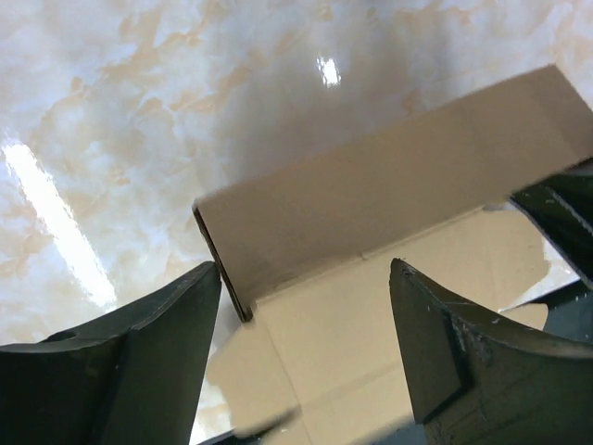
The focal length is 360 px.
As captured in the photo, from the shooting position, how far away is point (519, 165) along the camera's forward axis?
0.498 ft

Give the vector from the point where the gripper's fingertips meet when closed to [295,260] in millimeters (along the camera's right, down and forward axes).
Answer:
(-3, -5, -9)

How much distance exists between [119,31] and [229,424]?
28.2cm

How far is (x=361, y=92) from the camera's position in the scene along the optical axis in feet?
0.74

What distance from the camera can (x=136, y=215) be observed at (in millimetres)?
214

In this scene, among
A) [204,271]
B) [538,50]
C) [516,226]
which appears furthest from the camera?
[516,226]

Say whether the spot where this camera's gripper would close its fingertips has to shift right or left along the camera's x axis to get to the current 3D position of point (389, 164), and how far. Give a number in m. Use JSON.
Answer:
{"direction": "right", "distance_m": 0.036}

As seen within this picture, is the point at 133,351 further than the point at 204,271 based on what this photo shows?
No

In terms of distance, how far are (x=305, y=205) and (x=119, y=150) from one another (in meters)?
0.12

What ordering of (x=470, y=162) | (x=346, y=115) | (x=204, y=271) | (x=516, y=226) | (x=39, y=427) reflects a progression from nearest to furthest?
(x=39, y=427) → (x=204, y=271) → (x=470, y=162) → (x=346, y=115) → (x=516, y=226)

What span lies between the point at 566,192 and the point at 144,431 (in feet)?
0.62

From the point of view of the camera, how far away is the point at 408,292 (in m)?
0.12

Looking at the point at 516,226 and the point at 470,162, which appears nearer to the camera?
the point at 470,162

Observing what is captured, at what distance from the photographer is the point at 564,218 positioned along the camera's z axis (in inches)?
6.77

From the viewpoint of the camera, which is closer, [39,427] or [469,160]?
[39,427]

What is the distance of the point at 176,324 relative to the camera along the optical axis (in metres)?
0.10

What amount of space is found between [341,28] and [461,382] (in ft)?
0.65

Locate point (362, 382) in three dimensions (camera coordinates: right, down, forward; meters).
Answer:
(0.050, 0.129, 0.293)

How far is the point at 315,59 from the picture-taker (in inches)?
8.30

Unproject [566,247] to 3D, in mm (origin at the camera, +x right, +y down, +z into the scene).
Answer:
(129, 12, 174)

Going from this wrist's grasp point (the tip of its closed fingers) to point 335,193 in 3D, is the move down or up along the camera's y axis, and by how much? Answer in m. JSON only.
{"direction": "up", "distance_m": 0.031}

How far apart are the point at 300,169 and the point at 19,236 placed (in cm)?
16.9

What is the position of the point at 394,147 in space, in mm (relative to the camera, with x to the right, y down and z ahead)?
(39, -32, 152)

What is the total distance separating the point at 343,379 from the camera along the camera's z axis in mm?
287

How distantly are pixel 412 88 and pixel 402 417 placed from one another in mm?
277

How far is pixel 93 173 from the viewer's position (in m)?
0.20

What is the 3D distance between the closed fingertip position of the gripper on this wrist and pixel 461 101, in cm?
10.1
